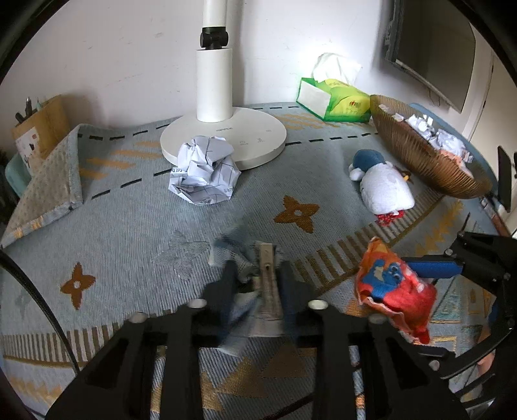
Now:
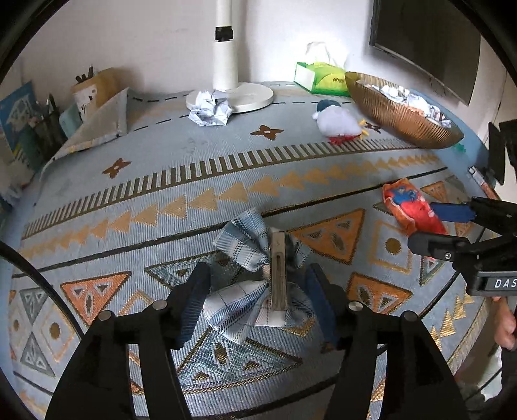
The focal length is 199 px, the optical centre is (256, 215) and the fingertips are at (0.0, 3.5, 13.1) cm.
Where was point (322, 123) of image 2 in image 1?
[375, 198]
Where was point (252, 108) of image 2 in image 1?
[264, 161]
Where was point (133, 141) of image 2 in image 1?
[94, 226]
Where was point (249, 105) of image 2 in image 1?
[260, 157]
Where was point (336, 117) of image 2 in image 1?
[391, 188]
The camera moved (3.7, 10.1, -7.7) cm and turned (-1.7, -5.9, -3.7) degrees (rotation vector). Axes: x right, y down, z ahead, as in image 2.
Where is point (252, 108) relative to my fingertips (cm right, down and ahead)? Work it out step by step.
In image 1: (264, 161)
Lens distortion: too large to triangulate
Depth ≈ 26.9 cm
Right of the camera ≈ -0.5 cm
Down from the camera ≈ -16.1 cm
Offset = (right, down, depth) - fingertips = (-0.5, -16.1, 26.9) - (0.0, 3.5, 13.1) = (-0.5, -19.6, 13.8) cm
If I closed now, would that point be between the fingertips? no
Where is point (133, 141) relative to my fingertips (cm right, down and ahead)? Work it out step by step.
In image 1: (94, 226)
Lens distortion: too large to triangulate
Depth ≈ 22.9 cm
Right of the camera ≈ -17.3 cm
Down from the camera ≈ -10.4 cm
Offset = (right, down, depth) - fingertips = (-17.3, -10.4, 22.9) - (0.0, 3.5, 13.1) = (-17.3, -13.9, 9.8) cm
If I closed now, would that point be between the fingertips? no
